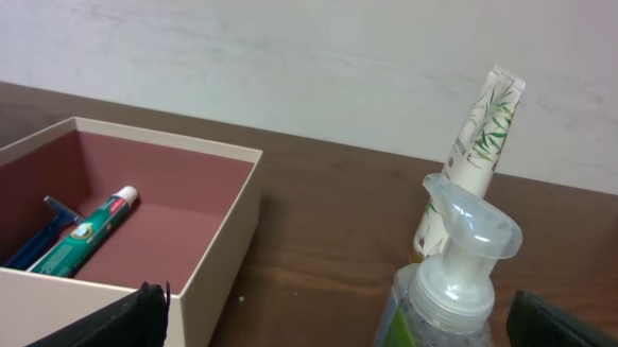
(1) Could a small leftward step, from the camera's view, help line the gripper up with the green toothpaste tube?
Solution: yes
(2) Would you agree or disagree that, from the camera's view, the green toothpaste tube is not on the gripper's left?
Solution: disagree
